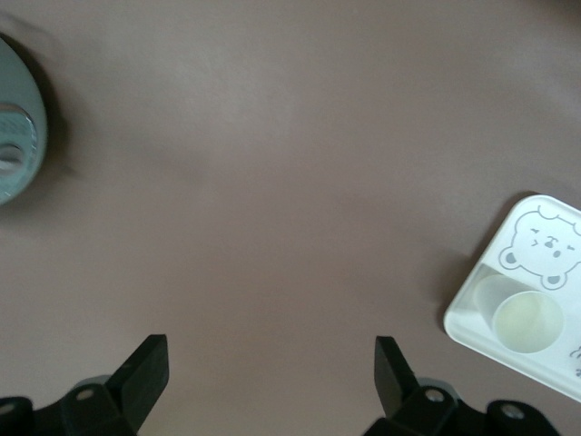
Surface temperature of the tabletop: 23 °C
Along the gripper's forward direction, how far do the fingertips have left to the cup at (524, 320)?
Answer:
8.8 inches
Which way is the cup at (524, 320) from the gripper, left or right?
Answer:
right
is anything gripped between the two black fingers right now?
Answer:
No, nothing's between them.
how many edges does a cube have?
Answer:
12 edges
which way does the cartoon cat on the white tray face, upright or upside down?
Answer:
It's a cartoon bear rather than a cat, and it looks upside down.
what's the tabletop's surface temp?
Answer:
The tabletop's surface is at 23 °C.
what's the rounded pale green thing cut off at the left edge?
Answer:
Looks like a lid with a round knob
